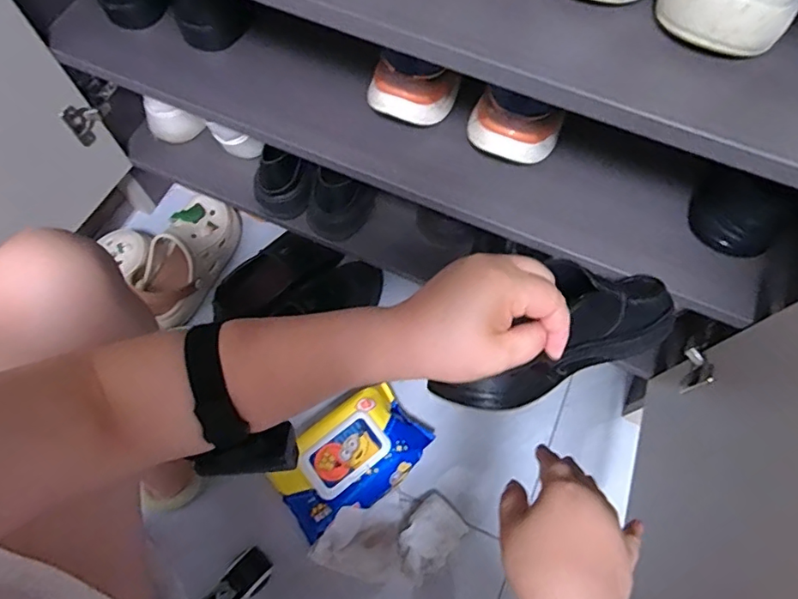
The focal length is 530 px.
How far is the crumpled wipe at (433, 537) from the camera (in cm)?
70.3
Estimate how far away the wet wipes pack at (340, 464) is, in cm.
73.2
